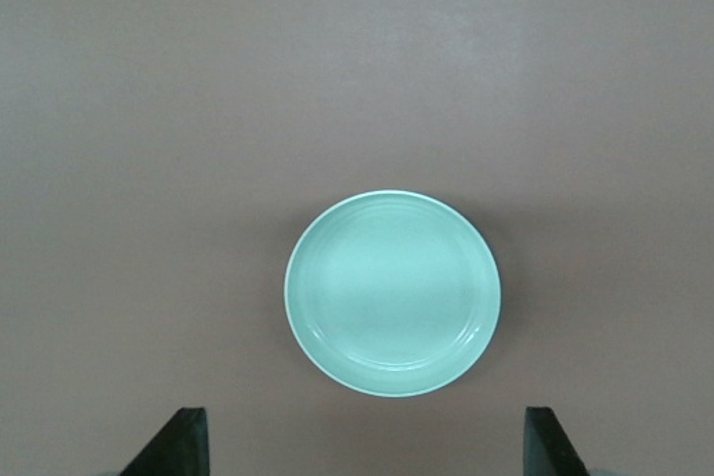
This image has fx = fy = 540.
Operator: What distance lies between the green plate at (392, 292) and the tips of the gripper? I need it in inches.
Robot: Approx. 13.5 in.
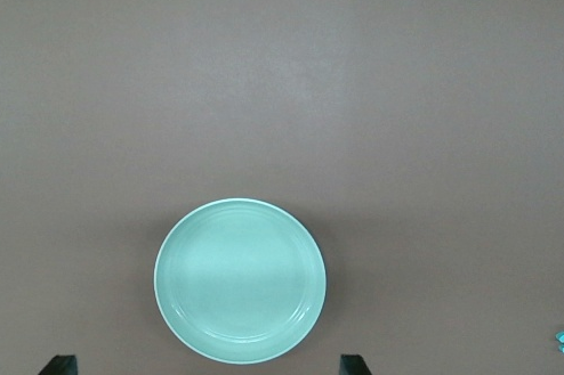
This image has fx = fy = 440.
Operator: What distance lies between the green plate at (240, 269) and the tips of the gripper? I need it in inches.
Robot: Approx. 14.1 in.
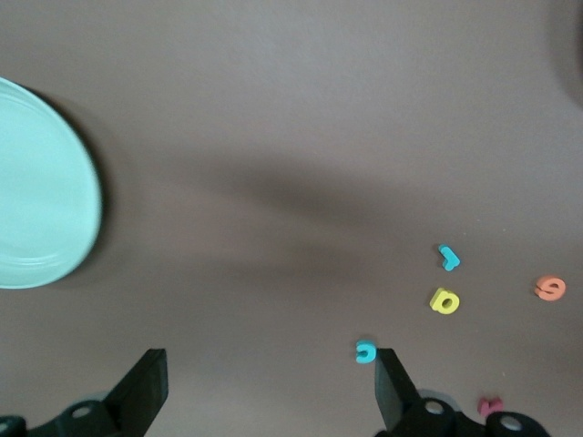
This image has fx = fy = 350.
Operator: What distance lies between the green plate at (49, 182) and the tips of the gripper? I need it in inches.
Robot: Approx. 11.5 in.
